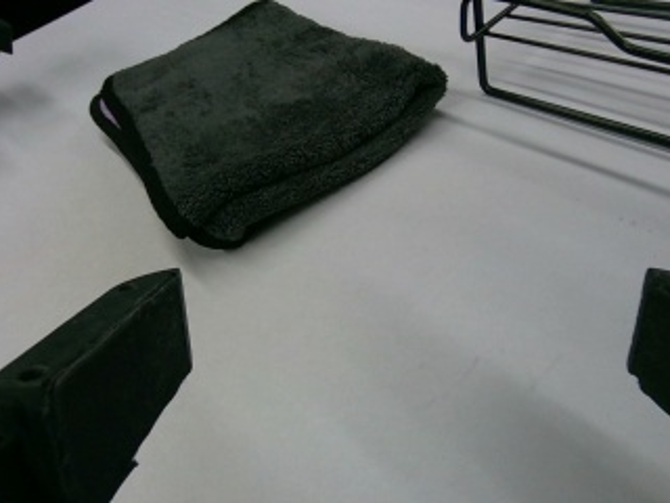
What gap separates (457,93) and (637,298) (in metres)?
0.146

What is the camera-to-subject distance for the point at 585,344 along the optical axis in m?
0.138

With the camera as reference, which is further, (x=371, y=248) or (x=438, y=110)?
(x=438, y=110)

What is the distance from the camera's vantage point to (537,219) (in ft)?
0.572

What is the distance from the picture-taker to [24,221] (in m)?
0.275

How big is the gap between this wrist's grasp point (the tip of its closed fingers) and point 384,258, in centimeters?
7.2

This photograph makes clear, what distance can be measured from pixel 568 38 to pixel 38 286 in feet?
1.014

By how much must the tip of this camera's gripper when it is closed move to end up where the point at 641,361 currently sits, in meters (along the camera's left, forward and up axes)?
(-0.041, -0.030, -0.014)

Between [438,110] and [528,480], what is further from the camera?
[438,110]

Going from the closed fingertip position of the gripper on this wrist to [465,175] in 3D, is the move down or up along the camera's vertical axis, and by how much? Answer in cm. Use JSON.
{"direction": "up", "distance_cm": 4.1}

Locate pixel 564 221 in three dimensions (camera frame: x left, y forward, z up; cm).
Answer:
(-8.9, 17.0, 1.2)

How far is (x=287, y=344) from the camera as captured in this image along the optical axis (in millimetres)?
170

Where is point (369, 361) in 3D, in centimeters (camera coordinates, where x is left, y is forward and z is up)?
(-1.2, 15.6, -3.8)

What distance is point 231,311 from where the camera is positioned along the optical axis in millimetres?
188

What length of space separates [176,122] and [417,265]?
0.165 meters

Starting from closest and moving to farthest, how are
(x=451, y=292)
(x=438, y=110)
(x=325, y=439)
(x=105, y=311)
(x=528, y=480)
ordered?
(x=105, y=311) < (x=528, y=480) < (x=325, y=439) < (x=451, y=292) < (x=438, y=110)

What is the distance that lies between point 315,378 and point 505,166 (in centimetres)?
12.2

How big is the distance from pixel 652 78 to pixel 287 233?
0.621ft

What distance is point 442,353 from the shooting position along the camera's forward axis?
0.150 m

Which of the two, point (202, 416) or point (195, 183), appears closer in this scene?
point (202, 416)

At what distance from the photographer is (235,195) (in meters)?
0.195

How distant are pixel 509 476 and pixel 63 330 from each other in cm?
11.4

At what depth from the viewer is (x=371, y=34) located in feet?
1.023

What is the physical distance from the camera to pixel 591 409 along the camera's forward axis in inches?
4.95

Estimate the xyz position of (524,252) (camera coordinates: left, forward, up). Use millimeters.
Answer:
(-71, 166, 0)

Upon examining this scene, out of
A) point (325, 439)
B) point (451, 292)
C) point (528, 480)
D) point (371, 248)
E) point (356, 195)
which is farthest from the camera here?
point (356, 195)

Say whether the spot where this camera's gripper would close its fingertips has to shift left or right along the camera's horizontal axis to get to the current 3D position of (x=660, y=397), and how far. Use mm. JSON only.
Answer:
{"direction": "right", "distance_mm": 42}
